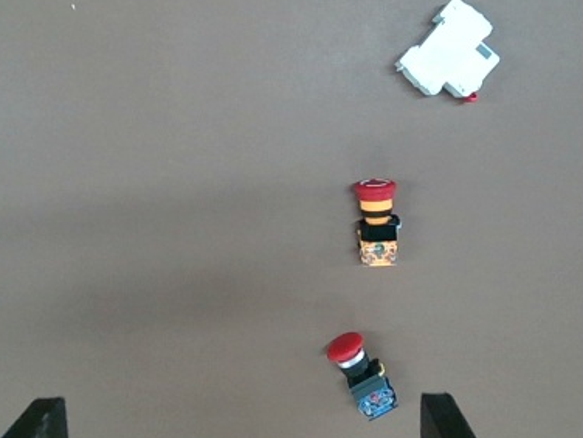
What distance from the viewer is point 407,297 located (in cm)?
59.3

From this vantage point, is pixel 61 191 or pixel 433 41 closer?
pixel 433 41

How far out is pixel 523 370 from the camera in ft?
1.98

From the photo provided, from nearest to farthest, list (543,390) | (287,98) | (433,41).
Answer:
1. (433,41)
2. (287,98)
3. (543,390)

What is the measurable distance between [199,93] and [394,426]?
38.4 centimetres

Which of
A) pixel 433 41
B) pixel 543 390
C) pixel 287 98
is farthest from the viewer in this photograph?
pixel 543 390

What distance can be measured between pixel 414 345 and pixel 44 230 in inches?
15.09

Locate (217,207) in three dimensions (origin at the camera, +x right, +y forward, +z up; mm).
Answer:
(-71, 581, 12)

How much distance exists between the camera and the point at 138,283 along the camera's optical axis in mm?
597

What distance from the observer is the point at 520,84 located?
552 millimetres

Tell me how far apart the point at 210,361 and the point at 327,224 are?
0.599 feet

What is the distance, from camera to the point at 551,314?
59.3cm

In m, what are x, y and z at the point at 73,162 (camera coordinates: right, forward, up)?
(-0.211, 0.575, 0.055)

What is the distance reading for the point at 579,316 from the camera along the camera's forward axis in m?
0.59

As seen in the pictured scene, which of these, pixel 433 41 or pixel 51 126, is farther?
pixel 51 126

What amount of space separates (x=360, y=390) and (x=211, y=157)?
0.866ft

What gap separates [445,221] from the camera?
0.58 m

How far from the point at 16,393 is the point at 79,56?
1.148 feet

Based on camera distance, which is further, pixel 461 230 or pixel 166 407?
pixel 166 407

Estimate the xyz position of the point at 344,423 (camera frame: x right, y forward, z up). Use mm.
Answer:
(54, 620, -206)

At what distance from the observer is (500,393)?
2.001ft

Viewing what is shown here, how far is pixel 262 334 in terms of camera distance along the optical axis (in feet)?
1.98

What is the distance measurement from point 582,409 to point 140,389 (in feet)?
1.46
